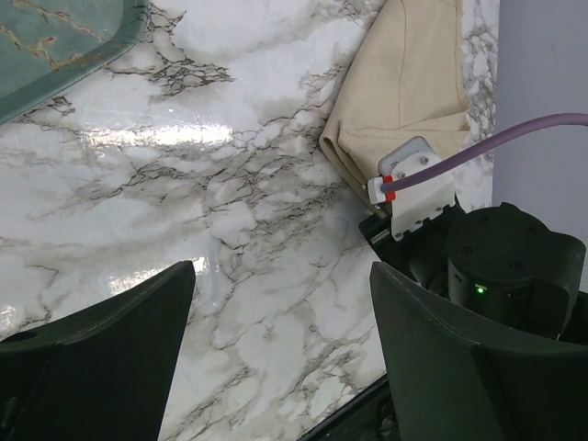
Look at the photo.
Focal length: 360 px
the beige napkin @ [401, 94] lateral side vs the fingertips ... Right
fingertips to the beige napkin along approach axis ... 327 mm
